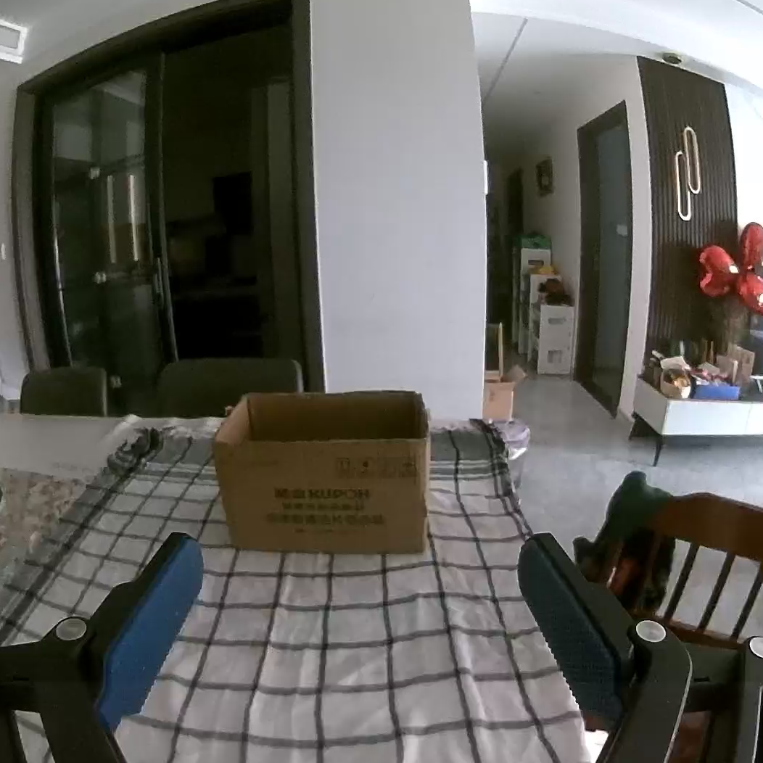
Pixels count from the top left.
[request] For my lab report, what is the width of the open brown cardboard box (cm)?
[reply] About 23.1cm.
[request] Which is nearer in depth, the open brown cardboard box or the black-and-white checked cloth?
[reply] The black-and-white checked cloth.
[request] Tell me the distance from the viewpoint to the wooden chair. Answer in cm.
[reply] About 40.4cm.
